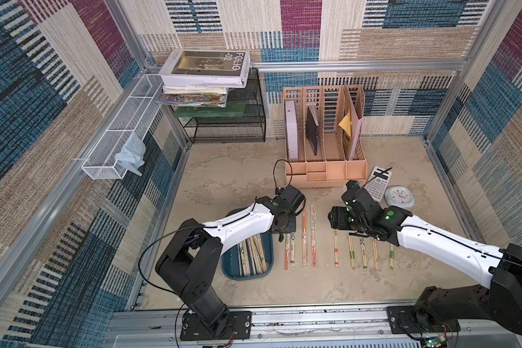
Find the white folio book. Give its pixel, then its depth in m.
(222, 69), 0.847 m
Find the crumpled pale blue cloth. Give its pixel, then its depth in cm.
(131, 156), 67.6 cm
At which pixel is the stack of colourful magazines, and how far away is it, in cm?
(176, 96), 84.0 cm
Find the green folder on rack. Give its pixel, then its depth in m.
(233, 109), 1.049 m
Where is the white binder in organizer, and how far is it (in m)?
(290, 115), 1.039 m
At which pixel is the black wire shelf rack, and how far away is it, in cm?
(251, 128), 122.2 cm
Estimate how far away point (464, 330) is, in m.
0.75
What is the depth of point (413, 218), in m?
0.57
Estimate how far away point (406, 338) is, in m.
0.73
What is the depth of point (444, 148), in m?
1.17
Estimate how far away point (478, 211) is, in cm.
95.4
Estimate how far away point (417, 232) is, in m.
0.54
